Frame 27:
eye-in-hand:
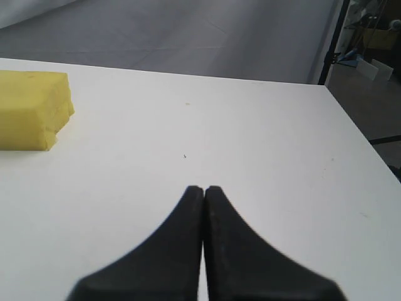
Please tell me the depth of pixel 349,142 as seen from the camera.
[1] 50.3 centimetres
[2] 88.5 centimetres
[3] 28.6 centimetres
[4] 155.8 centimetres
1
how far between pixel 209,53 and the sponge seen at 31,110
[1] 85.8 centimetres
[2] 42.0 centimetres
1
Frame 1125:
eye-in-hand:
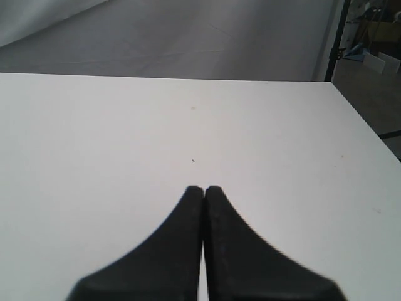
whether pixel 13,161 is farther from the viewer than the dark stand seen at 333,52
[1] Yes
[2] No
2
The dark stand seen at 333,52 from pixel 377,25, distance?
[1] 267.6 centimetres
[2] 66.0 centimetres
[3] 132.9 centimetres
1
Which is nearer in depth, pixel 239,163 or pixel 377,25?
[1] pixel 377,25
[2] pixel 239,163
2
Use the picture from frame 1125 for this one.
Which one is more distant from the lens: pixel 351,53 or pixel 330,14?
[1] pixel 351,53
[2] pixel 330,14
1
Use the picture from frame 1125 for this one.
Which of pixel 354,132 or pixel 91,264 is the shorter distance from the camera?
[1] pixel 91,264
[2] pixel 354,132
1
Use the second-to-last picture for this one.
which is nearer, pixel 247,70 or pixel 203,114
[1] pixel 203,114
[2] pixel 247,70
1
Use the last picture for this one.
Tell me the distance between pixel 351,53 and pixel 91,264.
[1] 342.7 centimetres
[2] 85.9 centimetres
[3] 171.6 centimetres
1
